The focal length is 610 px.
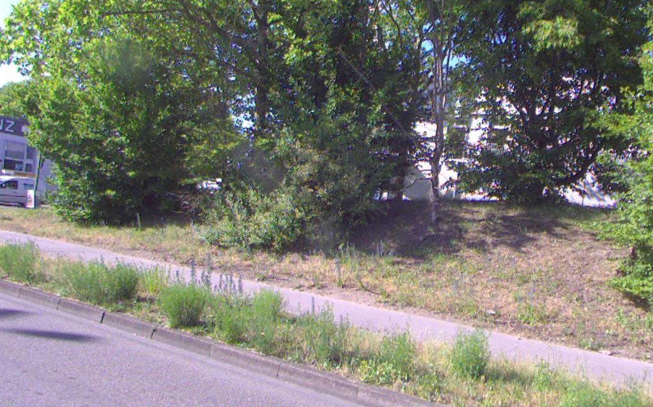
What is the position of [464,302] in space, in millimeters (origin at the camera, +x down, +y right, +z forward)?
(1570, 2287, 9807)

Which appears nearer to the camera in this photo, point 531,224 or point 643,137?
point 643,137

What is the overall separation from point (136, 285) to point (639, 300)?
26.0ft

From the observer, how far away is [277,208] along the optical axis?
1397 centimetres

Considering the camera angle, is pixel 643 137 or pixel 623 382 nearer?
pixel 623 382

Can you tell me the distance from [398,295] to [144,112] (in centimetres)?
1067

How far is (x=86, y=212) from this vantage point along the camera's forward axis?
18086mm

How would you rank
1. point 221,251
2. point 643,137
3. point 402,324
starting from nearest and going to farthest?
point 402,324 → point 643,137 → point 221,251

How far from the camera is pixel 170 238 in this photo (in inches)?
629

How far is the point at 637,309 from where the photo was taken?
9.41 m

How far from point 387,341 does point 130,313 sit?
3.37 meters

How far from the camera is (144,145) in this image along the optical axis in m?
17.2

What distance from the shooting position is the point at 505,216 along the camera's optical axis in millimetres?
14317

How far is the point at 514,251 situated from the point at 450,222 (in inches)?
85.6

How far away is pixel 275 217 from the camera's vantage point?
46.4ft

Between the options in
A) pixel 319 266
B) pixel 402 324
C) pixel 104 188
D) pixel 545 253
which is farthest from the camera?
pixel 104 188

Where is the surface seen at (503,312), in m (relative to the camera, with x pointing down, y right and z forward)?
(1.74, 2.93, 9.77)

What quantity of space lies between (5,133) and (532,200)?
52.9 m

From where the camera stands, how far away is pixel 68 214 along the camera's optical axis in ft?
59.7

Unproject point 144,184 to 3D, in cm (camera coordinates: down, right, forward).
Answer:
(-49, -497, 1756)

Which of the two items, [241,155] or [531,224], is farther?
[241,155]

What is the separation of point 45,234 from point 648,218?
14923 millimetres

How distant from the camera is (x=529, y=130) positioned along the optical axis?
49.9ft
